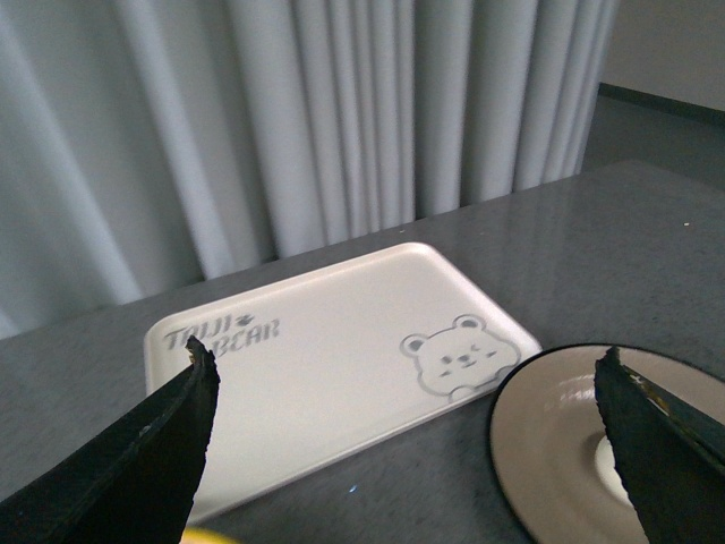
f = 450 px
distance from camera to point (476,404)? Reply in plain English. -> In this image, the depth of point (476,404) is roughly 42.3 centimetres.
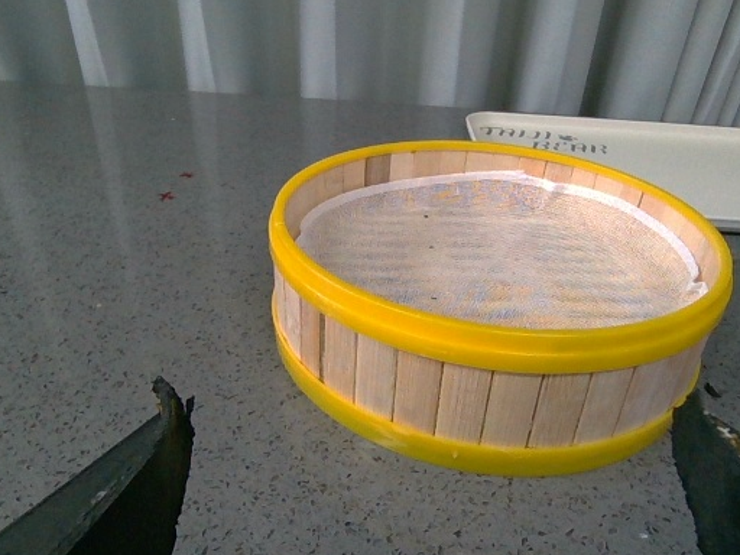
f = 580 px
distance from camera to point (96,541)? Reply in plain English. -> In this image, the depth of point (96,541) is roughly 7.0 centimetres.
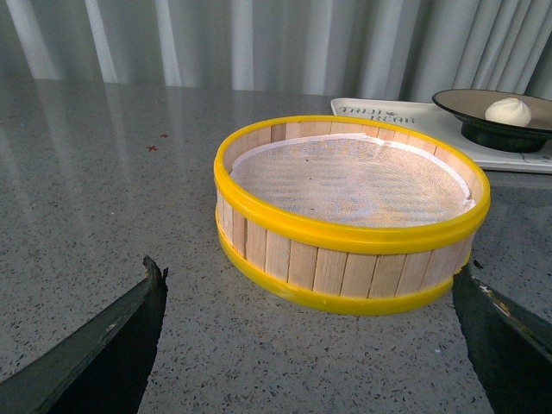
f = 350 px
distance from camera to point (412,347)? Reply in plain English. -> In this image, the depth of point (412,347) is roughly 20.9 centimetres.
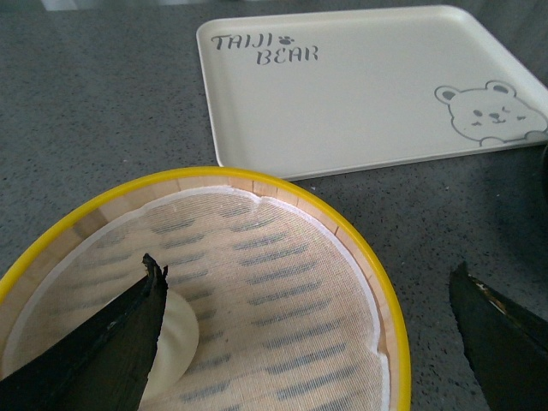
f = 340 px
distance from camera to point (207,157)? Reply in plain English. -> In this image, the depth of point (207,157) is roughly 31.5 centimetres.
